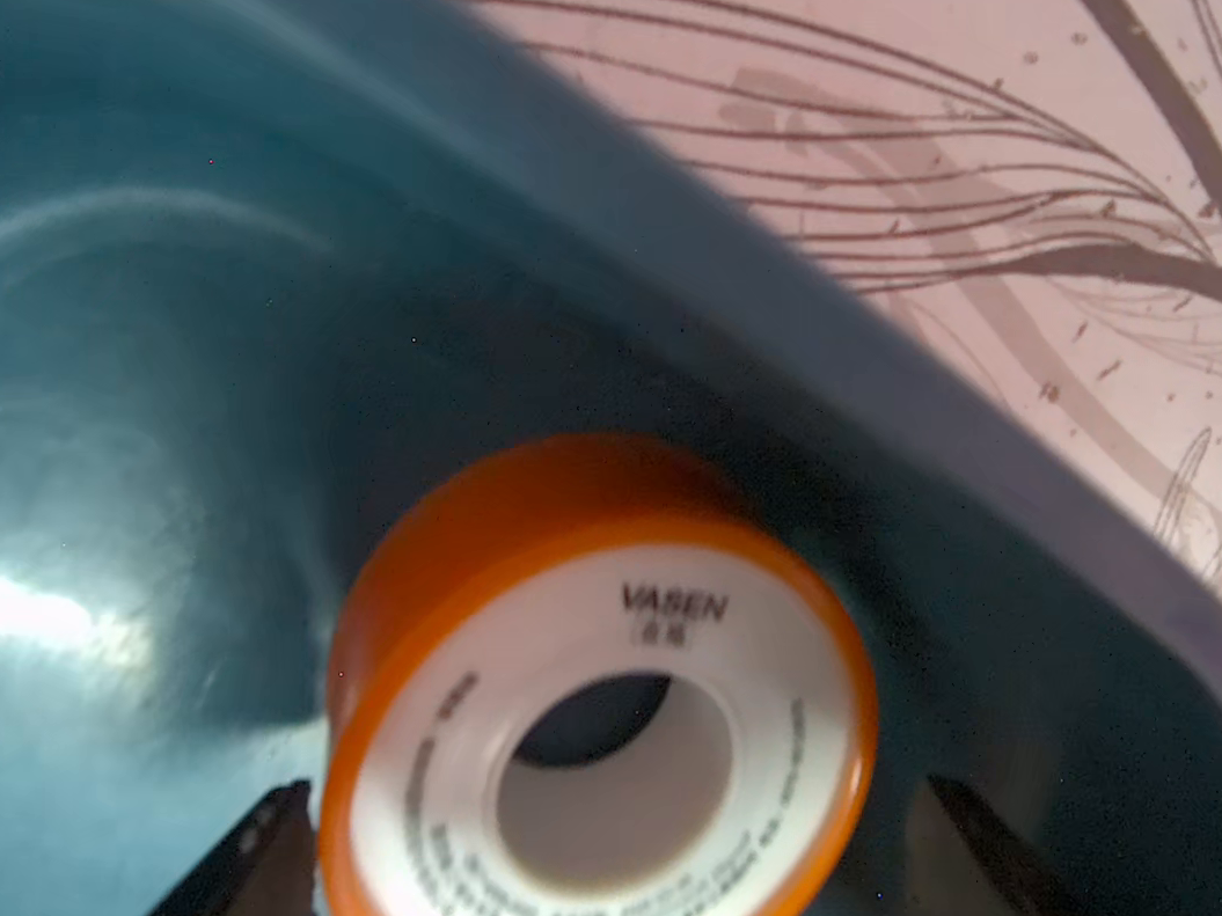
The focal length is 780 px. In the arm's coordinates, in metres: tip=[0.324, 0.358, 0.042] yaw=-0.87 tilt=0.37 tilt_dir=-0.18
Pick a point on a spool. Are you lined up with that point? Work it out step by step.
Spool: pixel (569, 906)
Going straight down, the gripper lands at: (569, 696)
Gap right in the picture ≈ -0.006 m
Gap up in the picture ≈ -0.008 m
Picture right, in the arm's axes = (cos(yaw), sin(yaw)) = (cos(-0.87), sin(-0.87)) = (0.645, -0.764)
Picture up, in the arm's axes = (-sin(yaw), cos(yaw)) = (0.764, 0.645)
Move = gap right · picture right + gap up · picture up = -0.006 · (0.645, -0.764) + (-0.008) · (0.764, 0.645) = (-0.010, -0.001) m
Target = tip + move = (0.324, 0.358) + (-0.010, -0.001) = (0.314, 0.357) m
Distance to move = √((-0.010)² + (-0.001)²) = 0.010 m
Lined up (within 0.02 m)? 0.010 < 0.02, so yes
